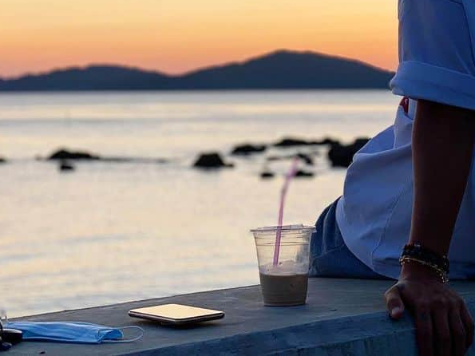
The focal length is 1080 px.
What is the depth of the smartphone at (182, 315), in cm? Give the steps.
Edge pixels: (128, 314), (224, 314)
Real size across the line of sight: about 18.9 cm
Apparent size = 224 - 128 = 96 px
Depth = focal length * real size / apparent size = 1080 * 18.9 / 96 = 212.6 cm
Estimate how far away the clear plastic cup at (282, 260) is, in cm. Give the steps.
Edge pixels: (283, 225), (283, 306)
Real size across the line of sight: about 17.3 cm
Apparent size = 306 - 225 = 81 px
Depth = focal length * real size / apparent size = 1080 * 17.3 / 81 = 230.7 cm
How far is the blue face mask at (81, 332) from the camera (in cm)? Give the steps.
Edge pixels: (4, 329), (142, 332)
Real size across the line of sight: about 25.7 cm
Apparent size = sqrt((142 - 4)^2 + (332 - 329)^2) = 138 px
Depth = focal length * real size / apparent size = 1080 * 25.7 / 138 = 201.1 cm
